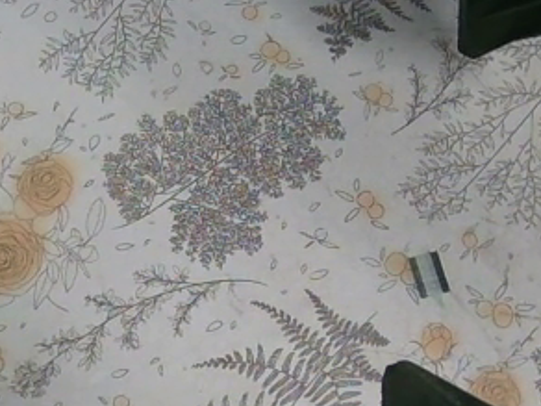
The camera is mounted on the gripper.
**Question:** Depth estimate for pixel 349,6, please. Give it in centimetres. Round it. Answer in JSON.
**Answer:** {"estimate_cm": 42}

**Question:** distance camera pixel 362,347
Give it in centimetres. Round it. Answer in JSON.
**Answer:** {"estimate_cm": 36}

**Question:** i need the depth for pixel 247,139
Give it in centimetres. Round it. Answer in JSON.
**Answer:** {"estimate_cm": 38}

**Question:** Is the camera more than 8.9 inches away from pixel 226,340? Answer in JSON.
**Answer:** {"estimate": true}

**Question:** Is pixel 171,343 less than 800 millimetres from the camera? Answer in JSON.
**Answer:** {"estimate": true}

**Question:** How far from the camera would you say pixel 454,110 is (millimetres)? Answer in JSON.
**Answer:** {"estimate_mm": 414}

